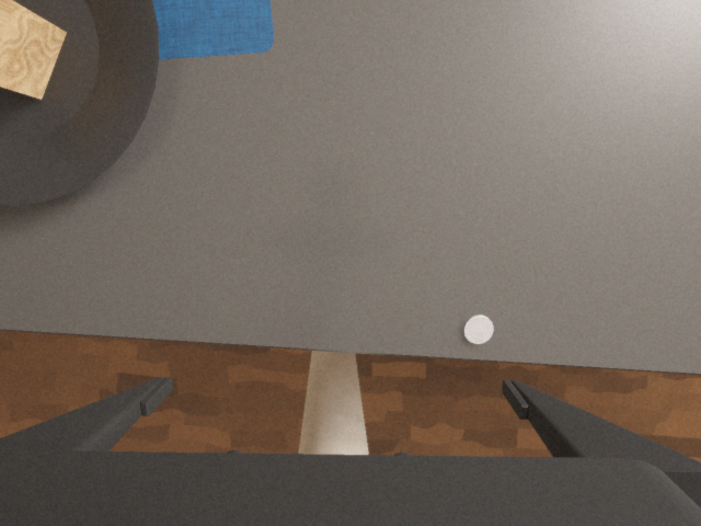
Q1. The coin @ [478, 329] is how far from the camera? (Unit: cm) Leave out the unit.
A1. 32.6

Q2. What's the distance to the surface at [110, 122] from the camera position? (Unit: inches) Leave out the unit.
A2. 11.1

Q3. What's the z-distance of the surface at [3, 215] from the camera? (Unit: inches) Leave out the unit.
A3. 11.8

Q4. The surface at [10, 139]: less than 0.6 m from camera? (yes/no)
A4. yes

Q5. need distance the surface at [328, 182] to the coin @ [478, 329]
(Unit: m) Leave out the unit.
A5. 0.157

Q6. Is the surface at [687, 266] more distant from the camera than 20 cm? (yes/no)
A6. yes

